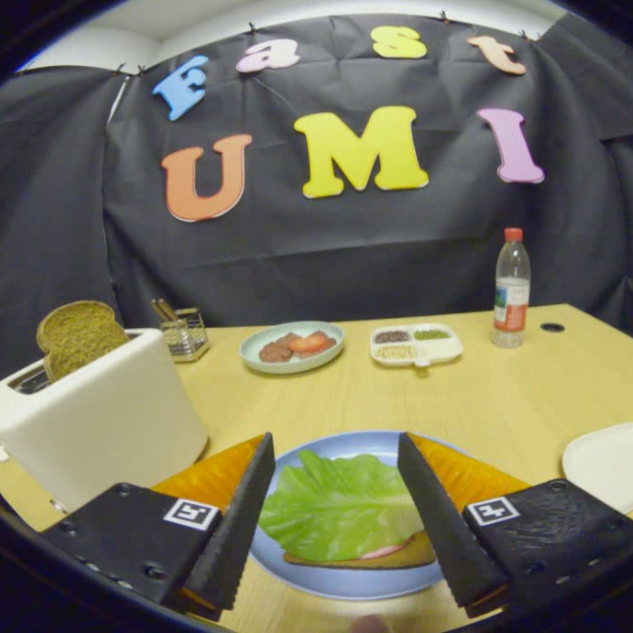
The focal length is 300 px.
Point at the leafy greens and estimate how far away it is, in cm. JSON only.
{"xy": [335, 509], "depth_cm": 18.8}
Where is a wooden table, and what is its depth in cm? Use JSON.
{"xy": [482, 395], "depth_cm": 35.9}
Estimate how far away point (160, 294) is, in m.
0.847
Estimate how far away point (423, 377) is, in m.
0.433
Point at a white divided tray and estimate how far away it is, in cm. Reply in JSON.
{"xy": [415, 343], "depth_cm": 53.0}
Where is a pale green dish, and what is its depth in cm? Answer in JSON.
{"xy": [291, 345], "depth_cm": 56.8}
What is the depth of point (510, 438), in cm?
25.9
